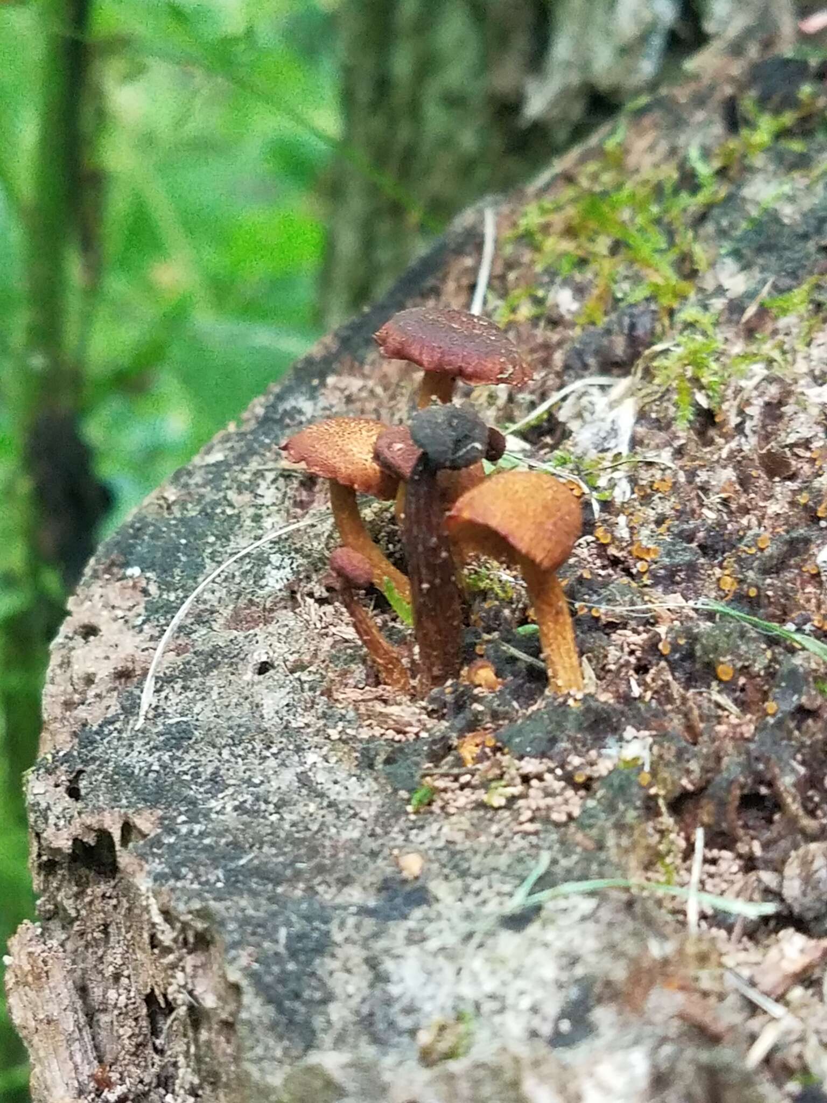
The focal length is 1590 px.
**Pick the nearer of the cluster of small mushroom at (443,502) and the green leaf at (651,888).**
The green leaf

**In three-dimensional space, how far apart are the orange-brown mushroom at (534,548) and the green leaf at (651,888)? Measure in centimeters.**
Around 4.9 cm

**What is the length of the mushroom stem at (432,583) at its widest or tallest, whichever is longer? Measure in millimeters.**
Around 35 mm

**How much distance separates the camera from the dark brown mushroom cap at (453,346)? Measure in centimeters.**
Around 25.7 cm

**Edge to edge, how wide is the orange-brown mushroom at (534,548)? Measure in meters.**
Around 0.017 m

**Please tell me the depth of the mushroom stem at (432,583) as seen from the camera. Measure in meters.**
Around 0.244 m

